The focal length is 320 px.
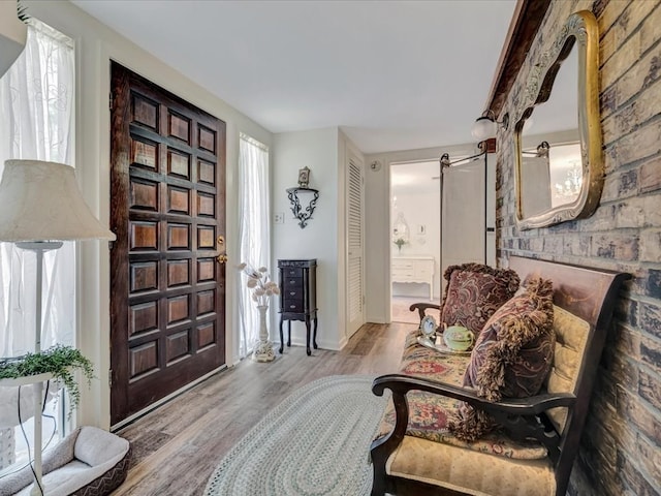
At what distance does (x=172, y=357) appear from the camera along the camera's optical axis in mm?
2350

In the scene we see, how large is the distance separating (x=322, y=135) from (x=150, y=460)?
10.0ft

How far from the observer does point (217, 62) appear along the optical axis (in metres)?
2.23

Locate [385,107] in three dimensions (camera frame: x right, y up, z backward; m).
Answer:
(0.51, 1.29, -2.95)

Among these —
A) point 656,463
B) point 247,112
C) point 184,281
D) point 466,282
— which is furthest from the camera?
point 247,112

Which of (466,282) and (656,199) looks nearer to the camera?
(656,199)

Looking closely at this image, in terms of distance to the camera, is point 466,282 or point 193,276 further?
point 193,276

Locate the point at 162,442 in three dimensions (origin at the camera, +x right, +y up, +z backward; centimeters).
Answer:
(-95, -110, -180)

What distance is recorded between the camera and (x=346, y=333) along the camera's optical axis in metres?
3.69

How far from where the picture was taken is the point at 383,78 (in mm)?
2420

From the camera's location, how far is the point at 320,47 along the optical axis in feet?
6.68

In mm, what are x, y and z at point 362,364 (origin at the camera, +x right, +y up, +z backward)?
(296, -1092, -2998)

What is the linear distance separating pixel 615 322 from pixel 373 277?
359 cm

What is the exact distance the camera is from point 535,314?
3.34 ft

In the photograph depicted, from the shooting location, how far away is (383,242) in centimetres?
446

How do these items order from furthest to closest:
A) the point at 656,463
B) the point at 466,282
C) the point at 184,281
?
the point at 184,281, the point at 466,282, the point at 656,463

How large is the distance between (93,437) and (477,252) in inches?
131

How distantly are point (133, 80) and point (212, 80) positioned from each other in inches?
23.7

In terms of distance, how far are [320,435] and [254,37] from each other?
240 cm

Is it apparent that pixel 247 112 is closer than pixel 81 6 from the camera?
No

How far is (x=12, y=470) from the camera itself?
1.46 m

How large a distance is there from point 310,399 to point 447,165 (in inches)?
102

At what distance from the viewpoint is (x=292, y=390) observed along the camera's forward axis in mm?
2455
